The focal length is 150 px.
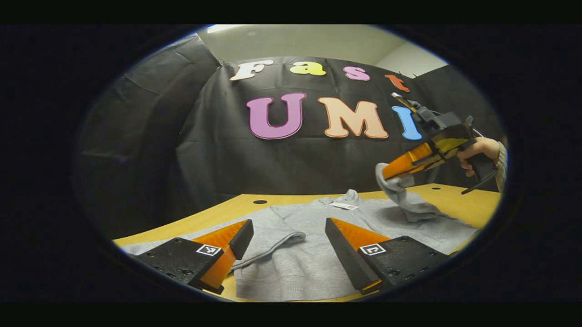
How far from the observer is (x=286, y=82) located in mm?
688

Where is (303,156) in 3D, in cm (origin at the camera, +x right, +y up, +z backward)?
(5.7, 5.6, -67.7)

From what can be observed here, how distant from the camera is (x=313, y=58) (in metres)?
0.69

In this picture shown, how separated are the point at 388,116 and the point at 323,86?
41.1 centimetres

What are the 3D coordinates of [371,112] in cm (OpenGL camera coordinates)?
(42.4, 32.3, -62.9)

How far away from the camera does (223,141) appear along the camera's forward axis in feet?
2.21

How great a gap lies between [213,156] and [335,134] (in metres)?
0.61

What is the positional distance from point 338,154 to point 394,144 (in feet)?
1.05

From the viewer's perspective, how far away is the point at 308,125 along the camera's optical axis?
666 mm

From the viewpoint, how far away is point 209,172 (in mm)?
664

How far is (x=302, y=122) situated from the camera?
66.9 cm

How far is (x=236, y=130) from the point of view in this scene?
2.227 feet

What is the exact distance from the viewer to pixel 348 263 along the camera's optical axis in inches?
2.89

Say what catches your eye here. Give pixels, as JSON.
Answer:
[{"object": "grey sweatshirt", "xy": [313, 236]}]

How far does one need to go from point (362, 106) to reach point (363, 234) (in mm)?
748
